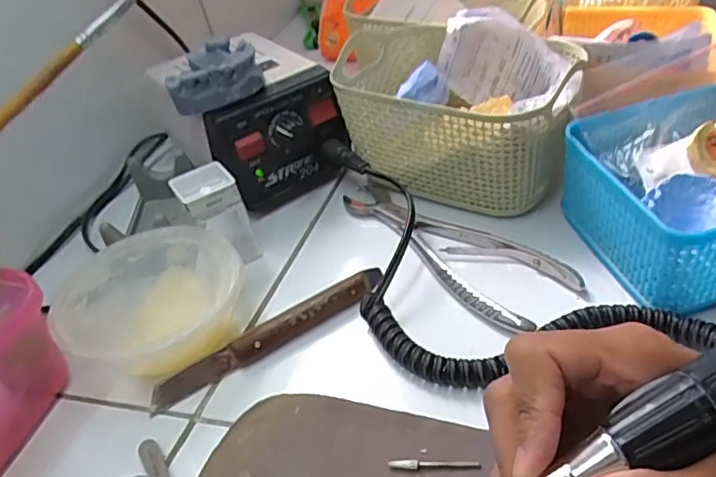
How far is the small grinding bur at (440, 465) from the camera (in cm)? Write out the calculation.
Edge pixels: (387, 464), (481, 464)
True size parallel to the image plane ~ 4.5 cm
Apparent size = 481 - 387 = 94 px
Focal length ~ 580 px
Depth = focal length * true size / apparent size = 580 * 4.5 / 94 = 27.8 cm
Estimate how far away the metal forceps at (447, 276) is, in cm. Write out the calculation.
Edge pixels: (371, 202), (580, 297)
True size parallel to the image plane ~ 15.4 cm
Apparent size = sqrt((580 - 371)**2 + (297 - 202)**2) = 230 px
Depth = focal length * true size / apparent size = 580 * 15.4 / 230 = 38.8 cm
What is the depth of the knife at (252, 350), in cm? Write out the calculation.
Edge pixels: (151, 399), (381, 276)
True size parallel to the image plane ~ 15.4 cm
Apparent size = sqrt((381 - 151)**2 + (399 - 276)**2) = 261 px
Depth = focal length * true size / apparent size = 580 * 15.4 / 261 = 34.2 cm
